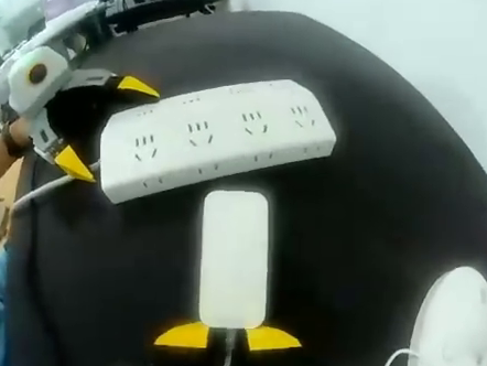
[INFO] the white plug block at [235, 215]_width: 3.3cm.
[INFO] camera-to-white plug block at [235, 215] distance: 11.8cm.
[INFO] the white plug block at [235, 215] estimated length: 7.0cm.
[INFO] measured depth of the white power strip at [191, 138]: 17.3cm.
